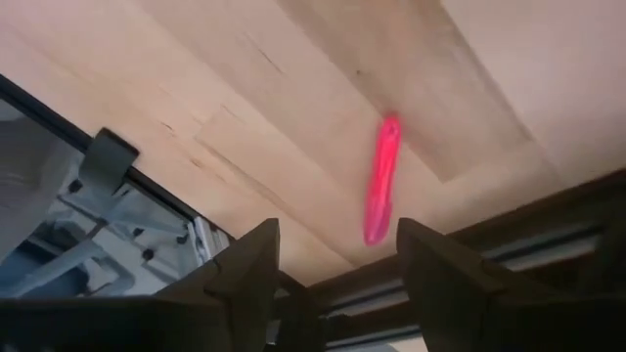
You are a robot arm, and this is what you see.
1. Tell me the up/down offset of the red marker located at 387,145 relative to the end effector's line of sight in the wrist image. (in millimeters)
It's 16 millimetres up.
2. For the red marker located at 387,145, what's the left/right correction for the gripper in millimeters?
It's 27 millimetres right.
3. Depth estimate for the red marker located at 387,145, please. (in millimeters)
156 millimetres from the camera.
